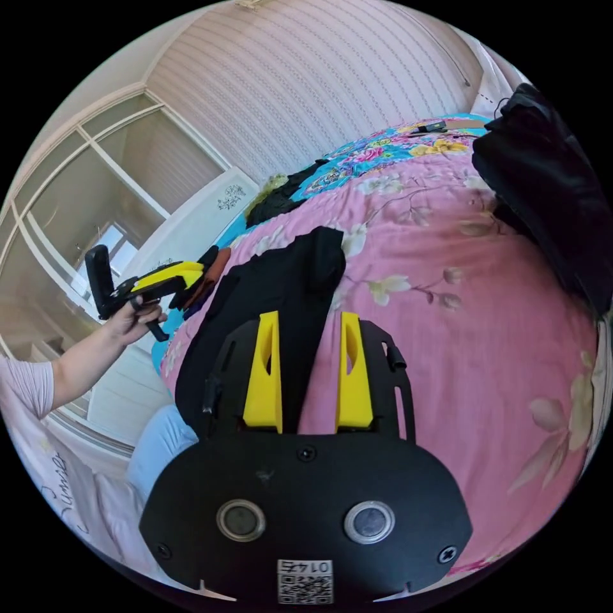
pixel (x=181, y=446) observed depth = 406 mm.
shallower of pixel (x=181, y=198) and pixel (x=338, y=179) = Pixel (x=338, y=179).
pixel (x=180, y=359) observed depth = 550 mm.
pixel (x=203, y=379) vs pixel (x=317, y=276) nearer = Pixel (x=317, y=276).
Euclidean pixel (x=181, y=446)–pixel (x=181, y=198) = 1958 mm.
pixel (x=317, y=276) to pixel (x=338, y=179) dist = 628 mm.
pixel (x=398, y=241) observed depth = 261 mm.
